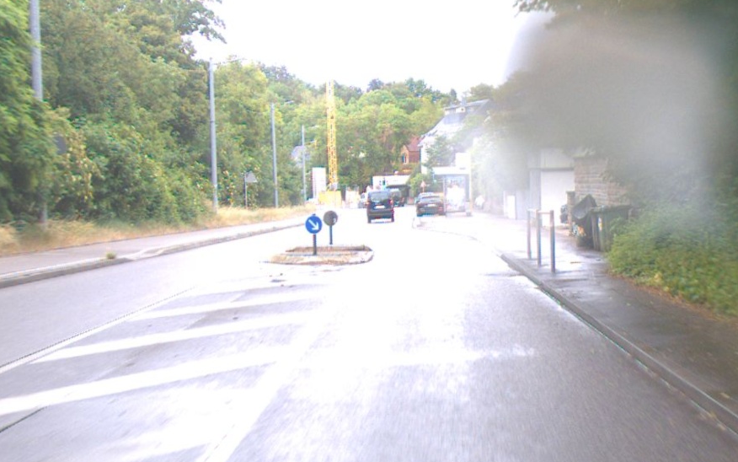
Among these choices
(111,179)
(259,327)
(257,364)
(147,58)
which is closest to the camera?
(257,364)

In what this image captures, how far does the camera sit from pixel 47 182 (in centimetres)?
3918

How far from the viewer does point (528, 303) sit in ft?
63.2

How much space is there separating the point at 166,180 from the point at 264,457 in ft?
164

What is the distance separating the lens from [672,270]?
715 inches

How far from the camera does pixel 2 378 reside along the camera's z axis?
11564 mm

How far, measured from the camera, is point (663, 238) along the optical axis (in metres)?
20.2

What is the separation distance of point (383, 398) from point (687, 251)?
8.25 m

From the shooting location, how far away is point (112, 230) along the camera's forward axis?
4633 cm

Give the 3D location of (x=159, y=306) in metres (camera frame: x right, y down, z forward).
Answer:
(-2.88, 0.99, 19.18)

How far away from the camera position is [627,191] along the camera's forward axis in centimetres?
3264

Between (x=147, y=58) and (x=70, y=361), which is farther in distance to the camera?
(x=147, y=58)

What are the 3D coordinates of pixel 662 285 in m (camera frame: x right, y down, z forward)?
(4.16, 0.74, 19.09)

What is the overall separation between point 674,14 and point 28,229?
24.5 metres

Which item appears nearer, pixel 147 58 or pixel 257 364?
pixel 257 364

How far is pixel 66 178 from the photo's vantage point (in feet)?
135

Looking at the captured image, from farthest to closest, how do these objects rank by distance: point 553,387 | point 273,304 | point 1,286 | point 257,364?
point 1,286
point 273,304
point 257,364
point 553,387

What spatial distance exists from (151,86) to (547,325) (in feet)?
202

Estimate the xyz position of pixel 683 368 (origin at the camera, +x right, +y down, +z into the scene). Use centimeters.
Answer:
(261, 109, 1115)

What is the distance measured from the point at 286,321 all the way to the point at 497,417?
7.35 m

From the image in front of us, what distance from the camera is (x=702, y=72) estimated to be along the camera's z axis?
16.2 m

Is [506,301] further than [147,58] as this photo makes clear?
No

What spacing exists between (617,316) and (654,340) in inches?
97.5
